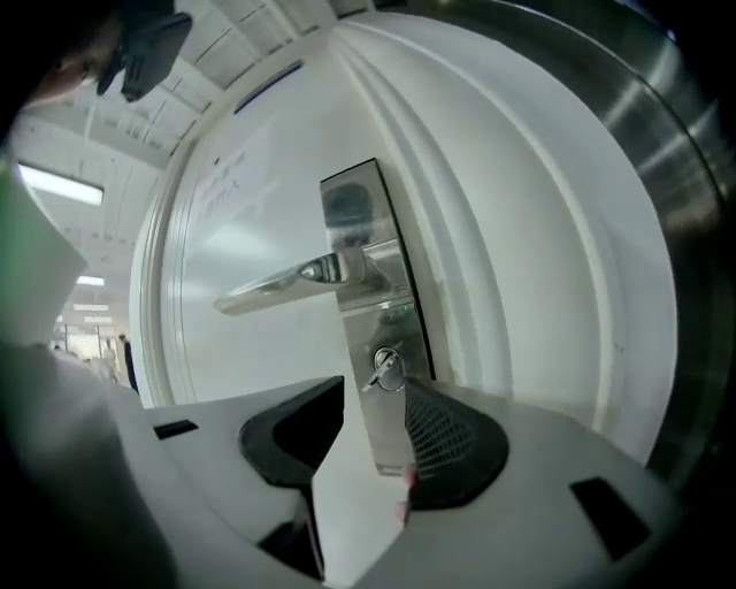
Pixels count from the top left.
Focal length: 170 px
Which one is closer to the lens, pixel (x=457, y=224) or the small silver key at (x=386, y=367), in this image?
pixel (x=457, y=224)
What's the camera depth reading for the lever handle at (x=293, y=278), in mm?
93
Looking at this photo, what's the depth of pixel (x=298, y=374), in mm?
168
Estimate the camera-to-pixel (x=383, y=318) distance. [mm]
134
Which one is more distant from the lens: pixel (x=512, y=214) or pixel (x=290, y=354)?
pixel (x=290, y=354)
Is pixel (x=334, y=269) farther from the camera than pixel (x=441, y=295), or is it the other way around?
pixel (x=441, y=295)
